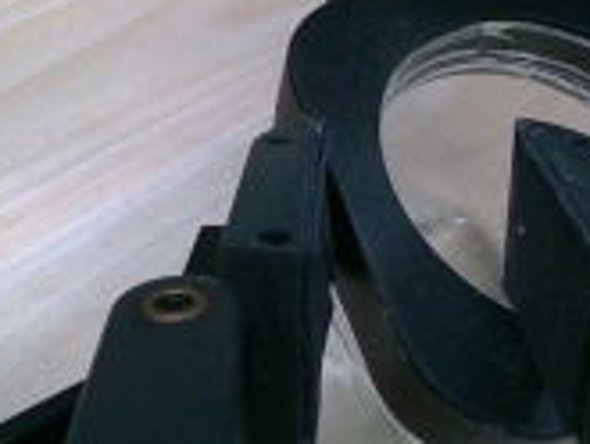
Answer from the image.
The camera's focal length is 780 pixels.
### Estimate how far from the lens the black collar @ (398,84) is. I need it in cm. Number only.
11.2

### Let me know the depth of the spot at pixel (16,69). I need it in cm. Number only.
20.7

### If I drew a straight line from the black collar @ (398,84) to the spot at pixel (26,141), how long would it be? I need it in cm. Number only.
11.7

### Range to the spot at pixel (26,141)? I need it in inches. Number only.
7.8

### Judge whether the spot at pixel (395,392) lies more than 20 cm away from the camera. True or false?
false

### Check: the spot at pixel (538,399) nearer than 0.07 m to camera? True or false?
false

